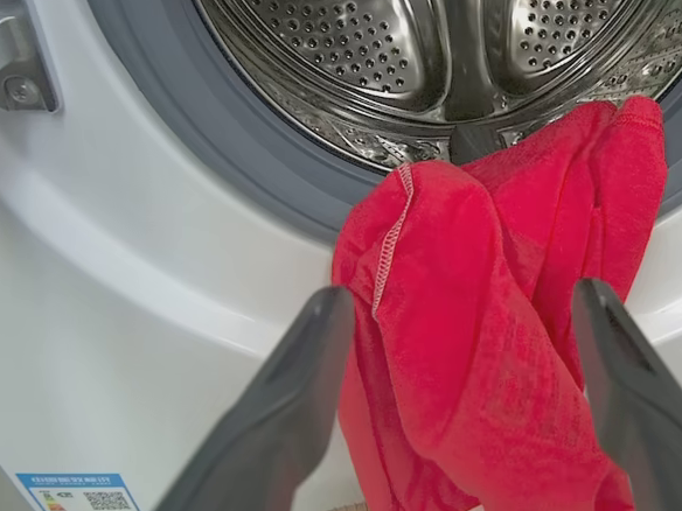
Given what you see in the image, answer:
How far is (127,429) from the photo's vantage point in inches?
15.21

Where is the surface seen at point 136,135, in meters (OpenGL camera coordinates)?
(-0.087, 0.052, -0.268)

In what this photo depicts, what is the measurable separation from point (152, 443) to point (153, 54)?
252 millimetres

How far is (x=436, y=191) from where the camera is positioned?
0.27 m

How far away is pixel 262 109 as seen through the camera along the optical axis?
1.059ft

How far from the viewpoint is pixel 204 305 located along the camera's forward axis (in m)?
0.33

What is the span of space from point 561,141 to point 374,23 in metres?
0.31

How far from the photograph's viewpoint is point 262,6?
0.54 meters

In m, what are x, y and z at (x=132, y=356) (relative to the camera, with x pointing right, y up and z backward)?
(-0.106, -0.052, -0.337)

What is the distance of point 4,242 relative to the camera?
11.34 inches

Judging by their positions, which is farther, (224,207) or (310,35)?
(310,35)

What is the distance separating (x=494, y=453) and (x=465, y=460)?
1.5 cm

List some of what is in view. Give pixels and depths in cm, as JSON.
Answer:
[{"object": "hanging clothes", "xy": [457, 398], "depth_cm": 27.5}]

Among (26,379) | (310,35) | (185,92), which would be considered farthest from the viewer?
(310,35)

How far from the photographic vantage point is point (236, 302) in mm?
329

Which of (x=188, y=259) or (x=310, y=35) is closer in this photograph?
(x=188, y=259)

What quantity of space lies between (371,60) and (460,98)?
0.10m

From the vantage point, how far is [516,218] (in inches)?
11.20
